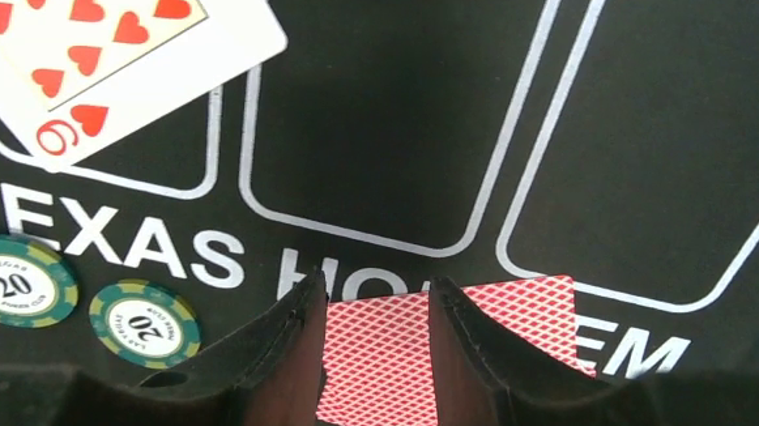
Find: distance between gripper tips and the card at (111, 9). Report lengths in centimeters. Round it. Leave out the unit.
=> 10
Would you say the green chip at (18, 284) is left or right of the gripper?
=> left
Along the viewing direction, how far away is the green chip at (18, 284), in centimeters? Round it. Leave out the unit.
=> 17
